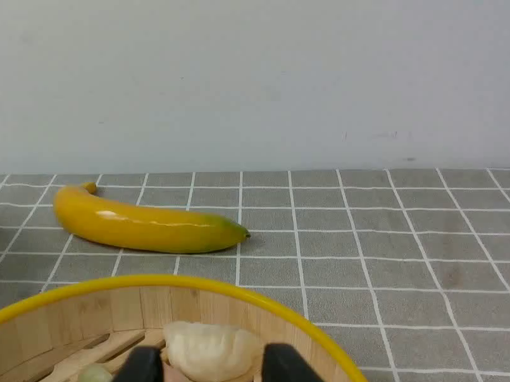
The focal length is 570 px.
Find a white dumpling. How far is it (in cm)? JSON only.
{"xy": [212, 350], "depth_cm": 30.2}
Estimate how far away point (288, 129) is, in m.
0.538
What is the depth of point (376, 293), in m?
0.388
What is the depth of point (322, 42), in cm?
49.0
